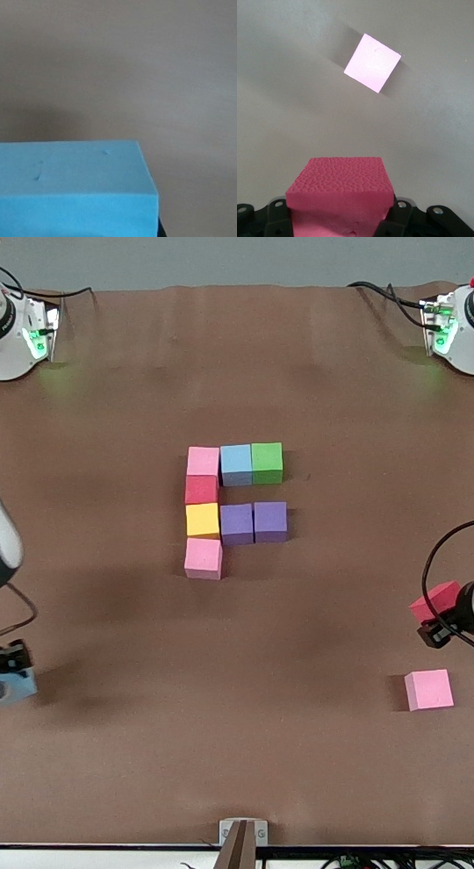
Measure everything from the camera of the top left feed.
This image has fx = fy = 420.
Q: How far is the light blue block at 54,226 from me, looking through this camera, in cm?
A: About 12.2 cm
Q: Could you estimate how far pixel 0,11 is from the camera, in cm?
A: About 24.8 cm
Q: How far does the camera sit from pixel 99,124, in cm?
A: About 25.7 cm
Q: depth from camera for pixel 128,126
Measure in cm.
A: About 25.8 cm
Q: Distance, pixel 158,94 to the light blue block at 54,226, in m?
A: About 0.149 m
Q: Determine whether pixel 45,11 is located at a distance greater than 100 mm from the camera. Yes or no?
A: Yes
